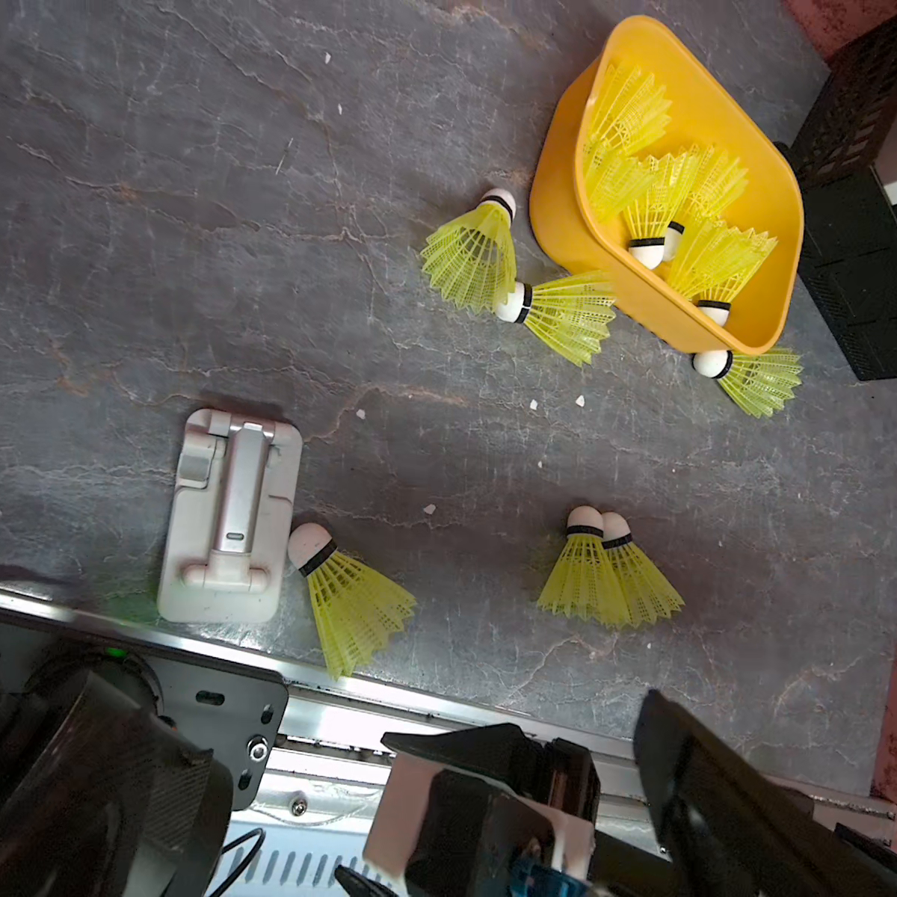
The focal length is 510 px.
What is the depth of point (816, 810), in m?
0.563
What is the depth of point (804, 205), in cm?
48.6
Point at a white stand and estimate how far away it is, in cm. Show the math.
Position in the image: (229, 513)
Opposite edges: (214, 622), (248, 416)
Span in the image = √((248 − 214)² + (622 − 416)²) = 209 px
Actual span ≈ 10.9 cm
Distance from the camera = focal length × actual span ÷ span in the image = 510 × 10.9 ÷ 209 = 26.6 cm
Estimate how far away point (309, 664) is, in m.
0.318
